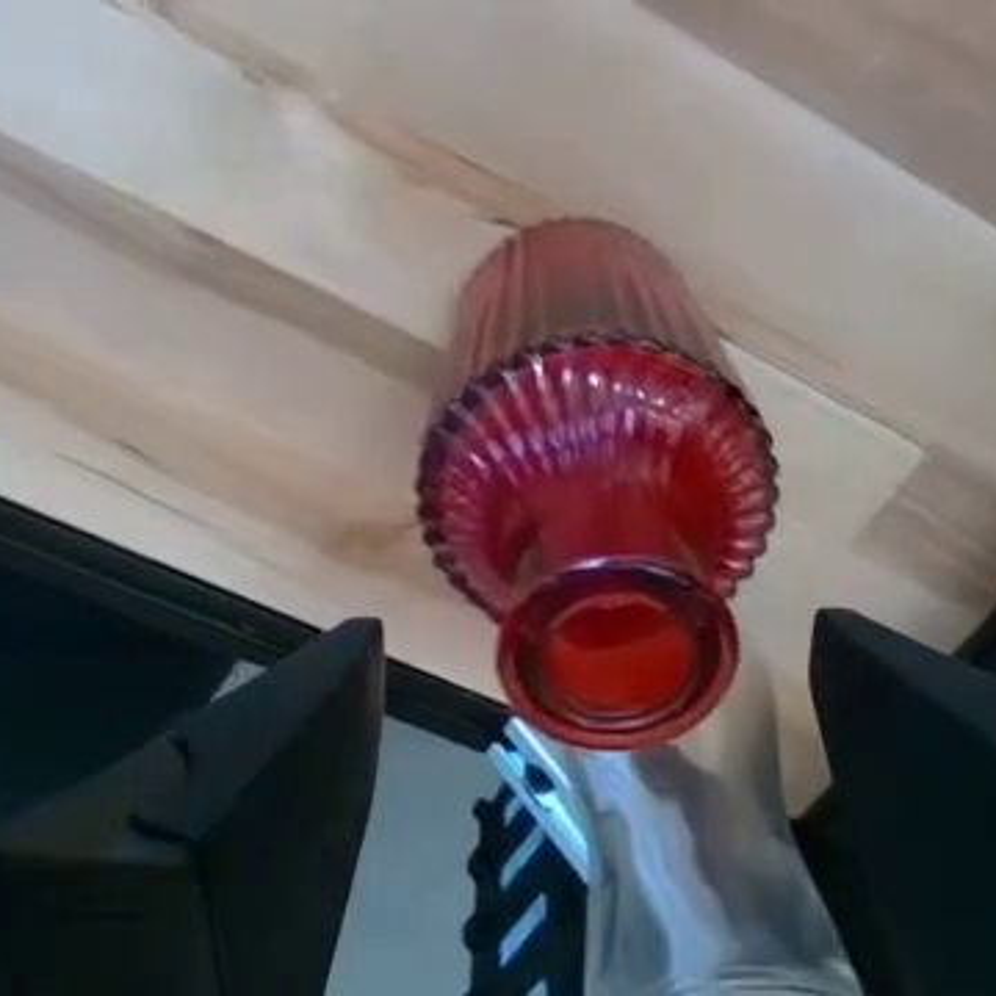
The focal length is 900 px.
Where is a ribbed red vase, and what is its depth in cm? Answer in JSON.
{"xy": [598, 460], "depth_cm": 13.9}
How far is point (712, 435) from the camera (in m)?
0.145
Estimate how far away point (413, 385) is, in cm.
23.7
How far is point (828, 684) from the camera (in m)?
0.100
